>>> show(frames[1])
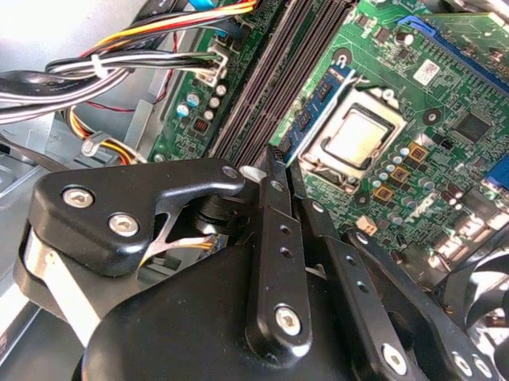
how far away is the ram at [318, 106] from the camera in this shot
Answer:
0.157 m
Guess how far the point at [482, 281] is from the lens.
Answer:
0.201 m
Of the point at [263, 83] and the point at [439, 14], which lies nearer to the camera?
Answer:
the point at [439, 14]
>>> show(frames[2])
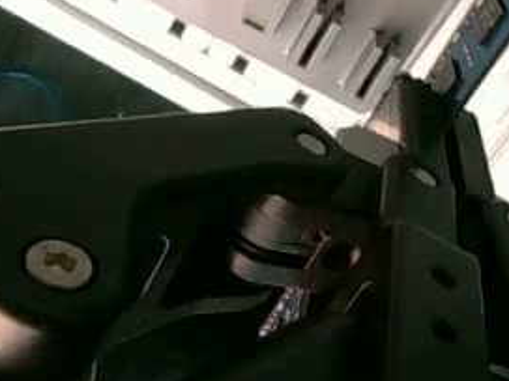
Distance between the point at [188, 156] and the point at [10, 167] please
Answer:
0.023 m
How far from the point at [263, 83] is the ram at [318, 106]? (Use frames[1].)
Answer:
0.052 m
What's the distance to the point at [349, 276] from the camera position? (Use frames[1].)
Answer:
0.087 m
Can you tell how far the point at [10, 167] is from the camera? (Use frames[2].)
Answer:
0.088 m
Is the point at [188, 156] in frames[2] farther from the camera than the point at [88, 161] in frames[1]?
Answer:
nope
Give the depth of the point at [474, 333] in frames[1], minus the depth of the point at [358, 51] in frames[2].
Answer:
-0.220 m
